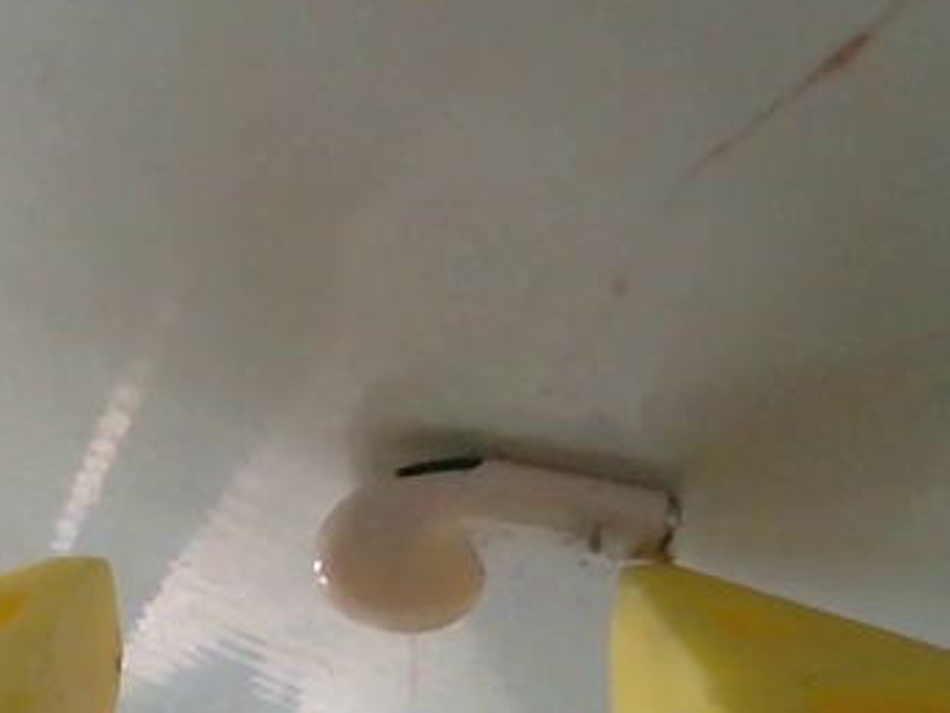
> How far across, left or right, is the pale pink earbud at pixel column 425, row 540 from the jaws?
Looks like 0.6 centimetres right.
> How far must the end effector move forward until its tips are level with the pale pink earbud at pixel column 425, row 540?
0.6 centimetres or so.
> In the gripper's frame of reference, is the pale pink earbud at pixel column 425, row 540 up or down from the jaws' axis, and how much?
Just 0.2 centimetres up.
